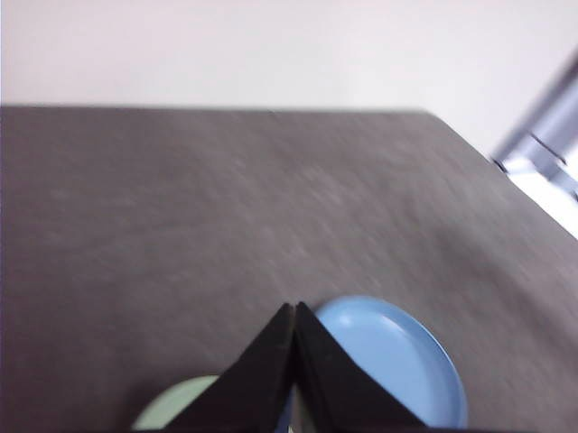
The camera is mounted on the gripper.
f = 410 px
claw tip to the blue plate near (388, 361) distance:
41.0 cm
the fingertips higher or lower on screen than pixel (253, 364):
higher
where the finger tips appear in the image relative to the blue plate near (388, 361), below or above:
above
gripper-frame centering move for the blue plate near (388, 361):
11.0 cm right and 26.3 cm down
